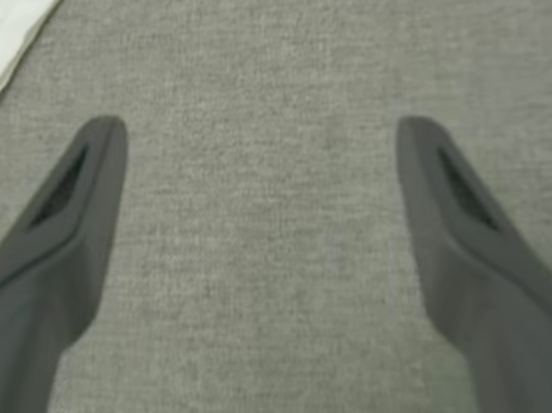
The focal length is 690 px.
point 281,141 z-depth - 167 mm
range to point 383,307 - 155 mm
range to point 296,275 - 160 mm
measured depth of point 222,180 - 168 mm
point 488,105 observed depth - 161 mm
line length point 222,180 to point 383,307 - 48 mm
